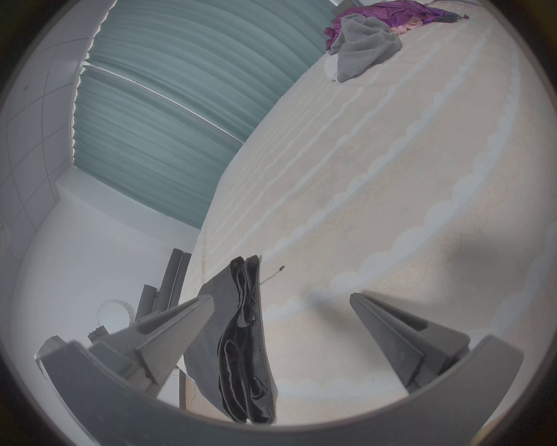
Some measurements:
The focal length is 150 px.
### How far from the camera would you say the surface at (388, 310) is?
61 mm

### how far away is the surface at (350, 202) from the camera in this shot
134 mm

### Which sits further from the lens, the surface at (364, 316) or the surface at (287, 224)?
the surface at (287, 224)

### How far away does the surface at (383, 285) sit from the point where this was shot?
83 mm

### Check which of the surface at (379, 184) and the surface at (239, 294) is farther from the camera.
the surface at (239, 294)

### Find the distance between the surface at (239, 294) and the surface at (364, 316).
161 mm

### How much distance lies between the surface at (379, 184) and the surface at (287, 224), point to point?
117 mm

